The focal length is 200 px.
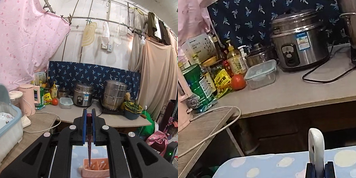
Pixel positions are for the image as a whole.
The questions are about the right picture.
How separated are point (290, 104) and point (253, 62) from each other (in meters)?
0.547

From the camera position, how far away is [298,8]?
1.086 metres

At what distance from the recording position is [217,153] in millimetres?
805

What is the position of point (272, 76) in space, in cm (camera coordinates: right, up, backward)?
(2.5, 5.5, -91.2)

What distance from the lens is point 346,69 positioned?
2.526 ft

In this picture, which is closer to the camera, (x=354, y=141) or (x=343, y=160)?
(x=343, y=160)

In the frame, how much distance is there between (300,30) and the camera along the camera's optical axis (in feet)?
2.812

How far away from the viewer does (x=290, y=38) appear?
0.875 m

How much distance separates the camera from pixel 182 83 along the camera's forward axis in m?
0.770

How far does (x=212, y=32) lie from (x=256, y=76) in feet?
2.180

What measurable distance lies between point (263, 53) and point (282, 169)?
76.9 cm

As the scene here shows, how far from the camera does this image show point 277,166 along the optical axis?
46.9 centimetres

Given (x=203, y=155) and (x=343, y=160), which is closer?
(x=343, y=160)

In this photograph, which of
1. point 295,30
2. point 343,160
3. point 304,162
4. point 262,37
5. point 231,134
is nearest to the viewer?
point 343,160

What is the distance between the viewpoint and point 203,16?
124.2 cm

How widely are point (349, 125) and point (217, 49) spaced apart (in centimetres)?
85.2

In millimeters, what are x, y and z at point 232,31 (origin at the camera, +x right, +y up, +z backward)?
(-242, 377, -1310)
